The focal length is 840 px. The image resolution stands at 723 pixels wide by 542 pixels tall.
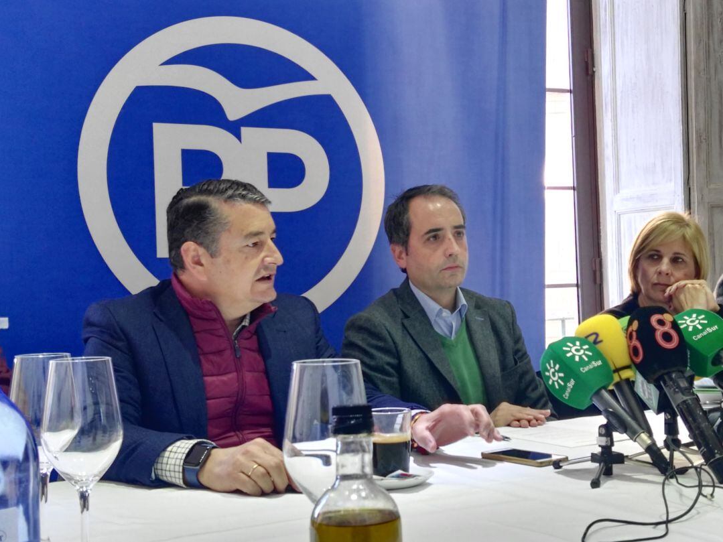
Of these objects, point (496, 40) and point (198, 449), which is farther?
point (496, 40)

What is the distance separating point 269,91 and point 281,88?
0.15ft

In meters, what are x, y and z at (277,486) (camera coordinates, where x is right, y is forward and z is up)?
(-0.13, 1.29, -0.33)

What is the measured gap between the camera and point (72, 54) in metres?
2.44

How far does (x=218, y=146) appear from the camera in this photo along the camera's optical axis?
263 centimetres

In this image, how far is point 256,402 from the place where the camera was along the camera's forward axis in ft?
6.63

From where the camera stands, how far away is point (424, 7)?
302 cm

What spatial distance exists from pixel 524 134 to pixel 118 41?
1.52 meters

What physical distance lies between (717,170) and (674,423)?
2763mm

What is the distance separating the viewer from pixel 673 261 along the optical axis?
2.96m

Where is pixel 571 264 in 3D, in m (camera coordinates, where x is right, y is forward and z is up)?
(1.07, 4.25, 0.03)

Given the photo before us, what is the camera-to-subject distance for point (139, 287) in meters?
2.54

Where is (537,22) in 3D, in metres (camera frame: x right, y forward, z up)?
(0.68, 3.23, 0.96)

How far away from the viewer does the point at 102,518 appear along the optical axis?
3.89 feet

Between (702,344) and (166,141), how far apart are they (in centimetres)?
175

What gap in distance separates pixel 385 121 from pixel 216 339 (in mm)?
1236

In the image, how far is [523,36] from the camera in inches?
126

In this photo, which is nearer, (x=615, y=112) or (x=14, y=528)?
(x=14, y=528)

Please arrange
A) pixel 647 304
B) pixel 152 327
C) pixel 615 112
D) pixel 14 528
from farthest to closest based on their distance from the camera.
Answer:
pixel 615 112
pixel 647 304
pixel 152 327
pixel 14 528

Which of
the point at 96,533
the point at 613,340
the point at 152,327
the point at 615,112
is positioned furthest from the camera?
the point at 615,112

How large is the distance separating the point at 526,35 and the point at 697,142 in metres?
1.18

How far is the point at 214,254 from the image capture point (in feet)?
6.87

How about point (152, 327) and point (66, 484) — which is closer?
point (66, 484)
